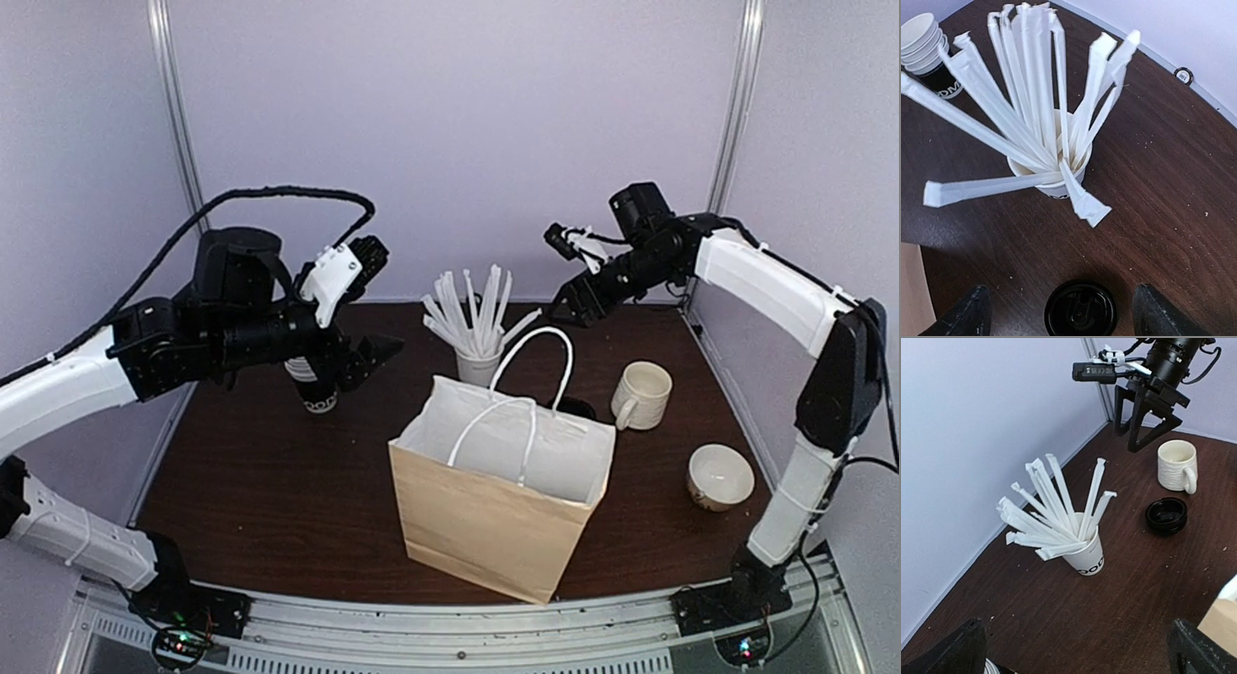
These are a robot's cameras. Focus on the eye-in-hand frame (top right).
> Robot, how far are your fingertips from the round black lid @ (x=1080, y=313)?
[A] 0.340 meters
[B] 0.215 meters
B
